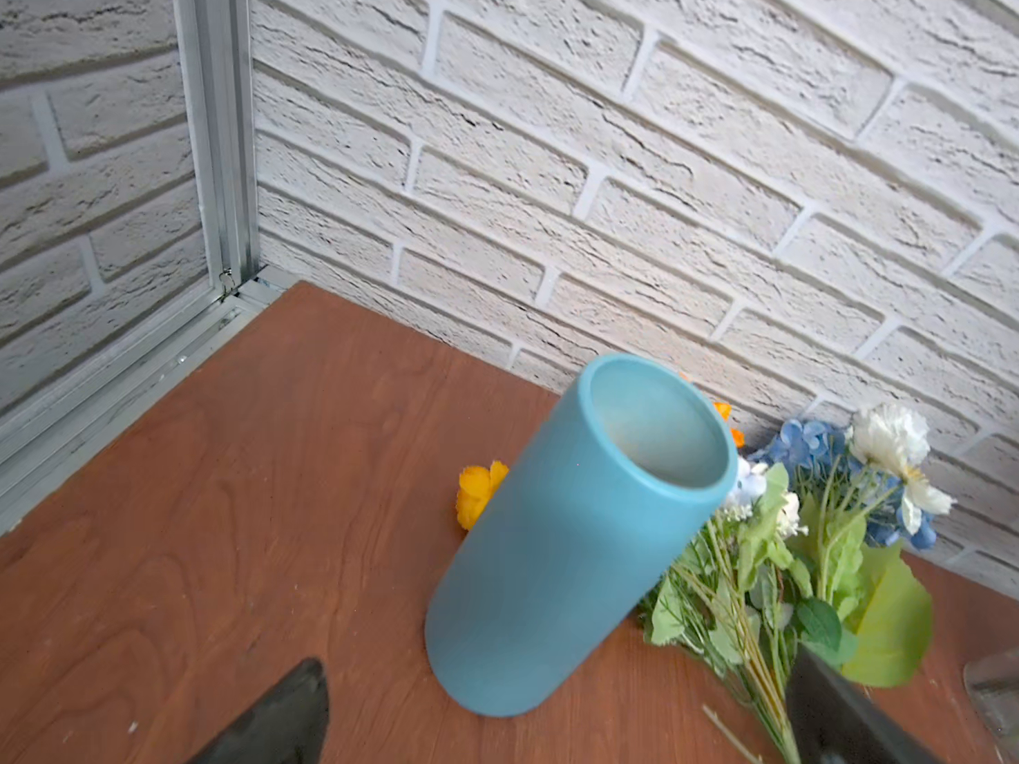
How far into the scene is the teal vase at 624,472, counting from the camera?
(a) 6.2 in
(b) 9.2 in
(a)

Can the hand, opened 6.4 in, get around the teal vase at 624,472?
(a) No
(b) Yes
(b)

